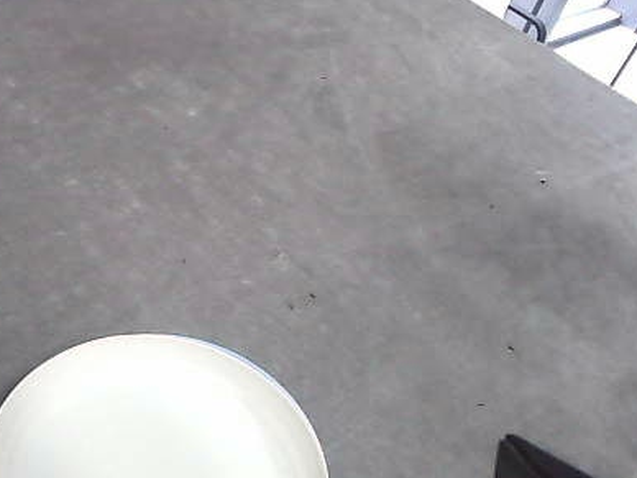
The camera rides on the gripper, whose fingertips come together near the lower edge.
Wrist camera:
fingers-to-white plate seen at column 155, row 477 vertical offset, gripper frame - Down: 20.6 cm
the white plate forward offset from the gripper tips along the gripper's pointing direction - 28.8 cm
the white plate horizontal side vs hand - Left
